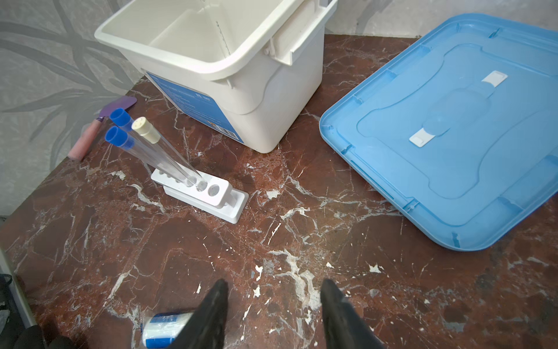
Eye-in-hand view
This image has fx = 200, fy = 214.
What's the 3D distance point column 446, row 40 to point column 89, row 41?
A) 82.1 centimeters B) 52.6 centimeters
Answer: A)
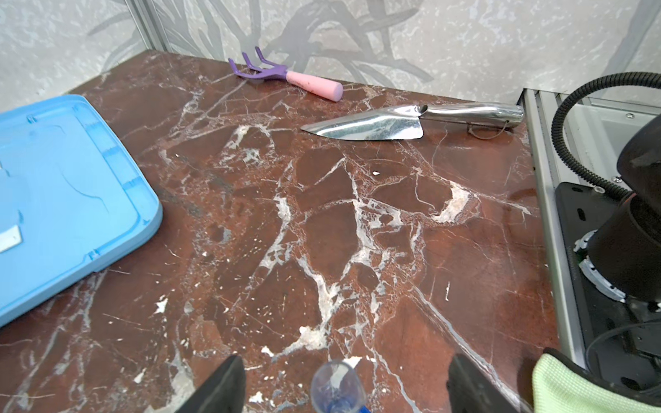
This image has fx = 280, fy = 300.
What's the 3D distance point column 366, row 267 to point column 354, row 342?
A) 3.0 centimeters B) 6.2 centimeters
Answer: B)
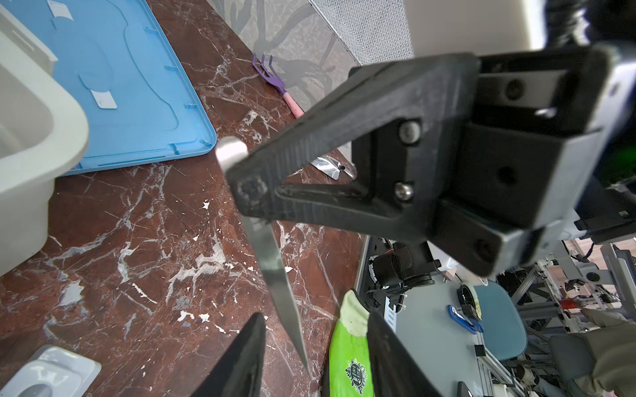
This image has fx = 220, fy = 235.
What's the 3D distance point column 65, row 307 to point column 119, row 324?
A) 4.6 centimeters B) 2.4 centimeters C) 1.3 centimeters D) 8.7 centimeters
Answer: A)
